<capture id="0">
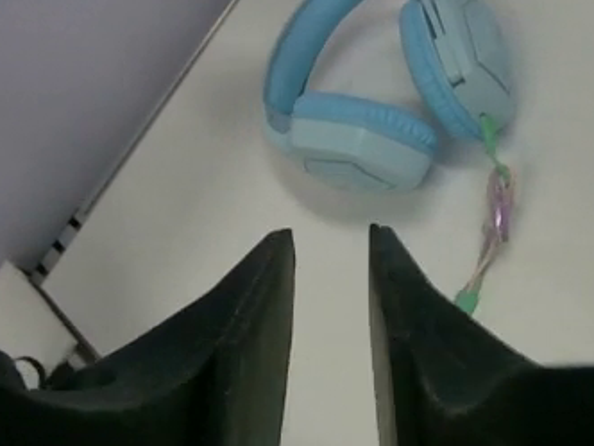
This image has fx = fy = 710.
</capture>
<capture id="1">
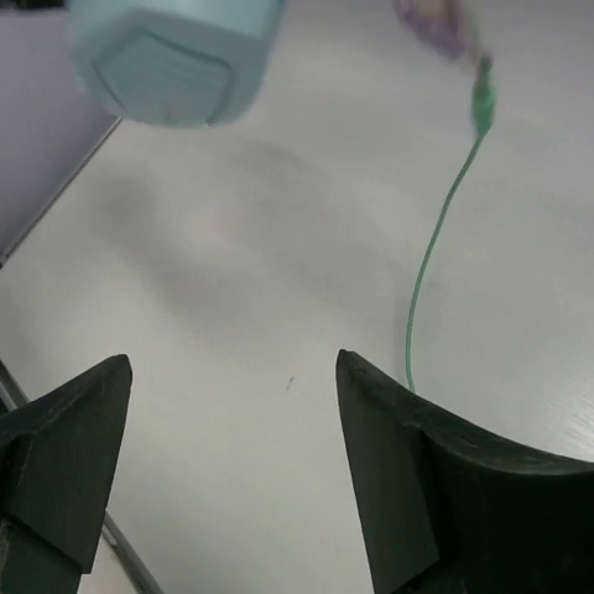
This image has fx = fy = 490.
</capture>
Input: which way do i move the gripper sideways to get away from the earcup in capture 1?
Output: right
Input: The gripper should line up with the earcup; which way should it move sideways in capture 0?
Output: right
